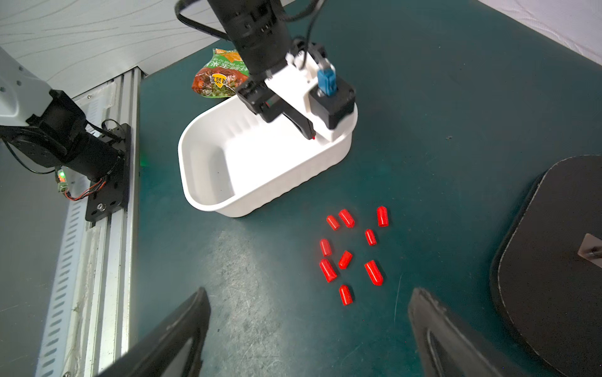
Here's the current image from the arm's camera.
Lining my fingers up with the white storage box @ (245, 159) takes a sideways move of 0.108 m to the left.
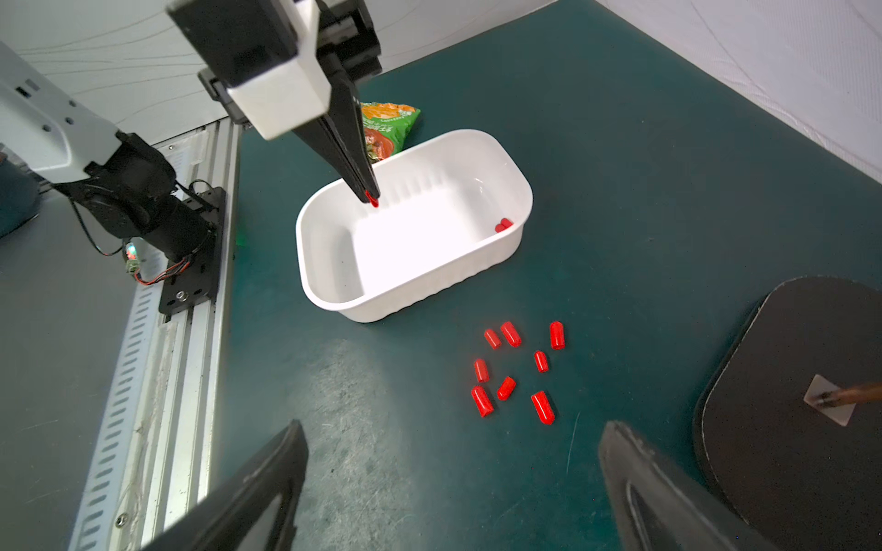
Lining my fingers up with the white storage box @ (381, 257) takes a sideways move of 0.088 m to the left.
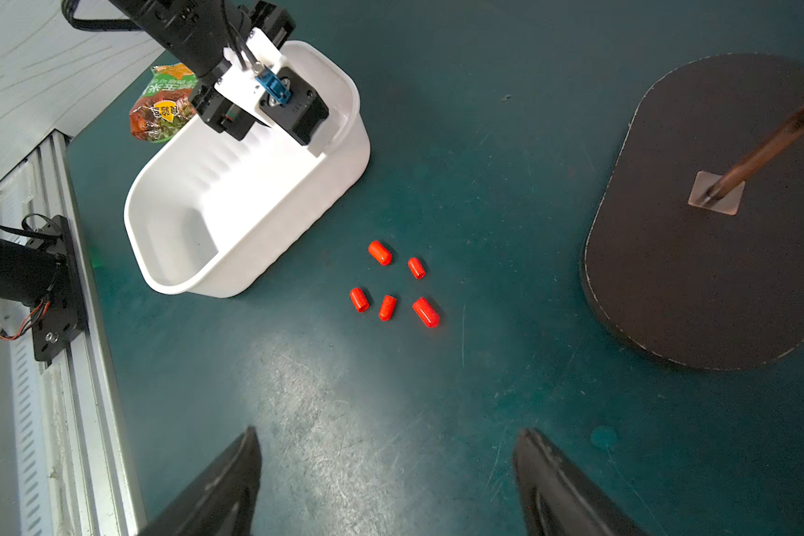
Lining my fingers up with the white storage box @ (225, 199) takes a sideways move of 0.192 m to the left.
